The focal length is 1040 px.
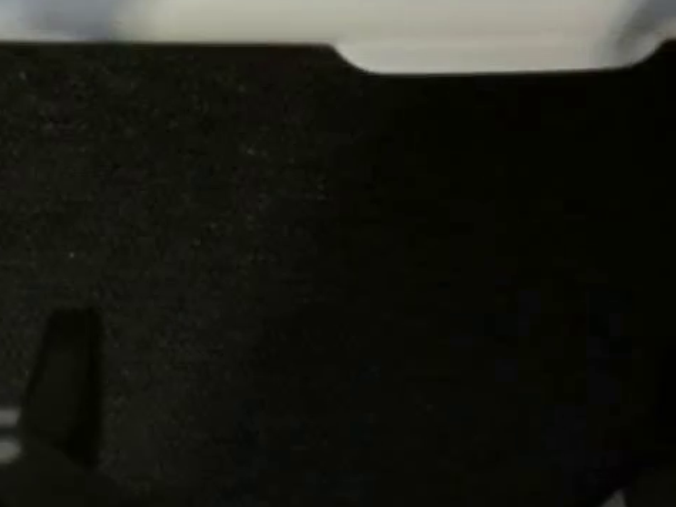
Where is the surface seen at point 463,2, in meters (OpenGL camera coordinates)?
(0.021, 0.044, -0.186)

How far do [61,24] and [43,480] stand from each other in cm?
9.3

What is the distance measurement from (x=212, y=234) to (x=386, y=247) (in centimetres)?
5.5

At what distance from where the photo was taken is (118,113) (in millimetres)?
306

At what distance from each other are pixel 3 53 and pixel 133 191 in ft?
0.184

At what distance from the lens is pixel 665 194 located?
1.146 feet

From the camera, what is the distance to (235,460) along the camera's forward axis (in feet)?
1.113

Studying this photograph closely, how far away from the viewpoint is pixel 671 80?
34.1 cm

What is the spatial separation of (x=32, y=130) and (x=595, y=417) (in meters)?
0.206

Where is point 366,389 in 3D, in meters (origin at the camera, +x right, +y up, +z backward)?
(0.008, -0.044, -0.344)

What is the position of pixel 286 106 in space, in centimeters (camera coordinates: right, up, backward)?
(-1.6, 4.5, -31.8)

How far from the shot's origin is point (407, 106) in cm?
32.6

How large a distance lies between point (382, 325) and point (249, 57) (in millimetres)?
95

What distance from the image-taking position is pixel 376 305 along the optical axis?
1.109ft

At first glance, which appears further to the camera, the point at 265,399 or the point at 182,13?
the point at 265,399

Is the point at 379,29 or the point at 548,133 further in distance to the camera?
the point at 548,133

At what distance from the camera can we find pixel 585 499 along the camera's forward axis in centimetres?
36.9

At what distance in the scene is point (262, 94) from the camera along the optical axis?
31.5 centimetres

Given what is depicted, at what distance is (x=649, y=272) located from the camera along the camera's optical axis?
13.95 inches

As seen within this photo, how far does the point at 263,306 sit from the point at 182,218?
3.9 centimetres

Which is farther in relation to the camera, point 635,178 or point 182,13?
point 635,178
